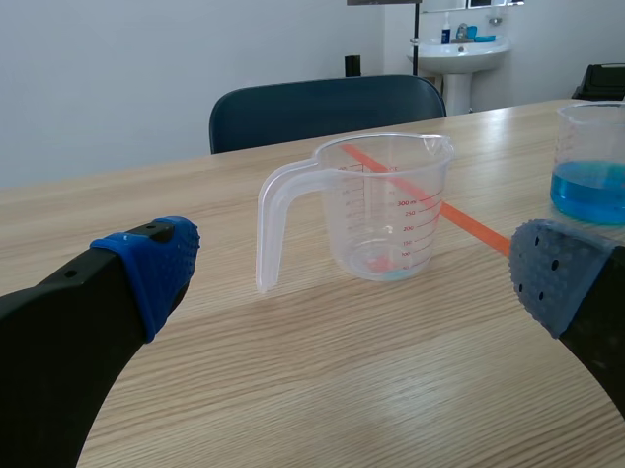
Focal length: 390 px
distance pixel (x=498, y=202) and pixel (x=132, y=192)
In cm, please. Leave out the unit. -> 42.0
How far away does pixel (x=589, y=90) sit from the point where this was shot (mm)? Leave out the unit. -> 2090
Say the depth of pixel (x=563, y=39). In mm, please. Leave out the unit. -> 2126
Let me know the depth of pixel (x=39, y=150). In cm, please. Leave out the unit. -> 158.5
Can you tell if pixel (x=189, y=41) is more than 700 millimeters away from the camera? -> yep
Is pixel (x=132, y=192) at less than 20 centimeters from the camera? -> nope
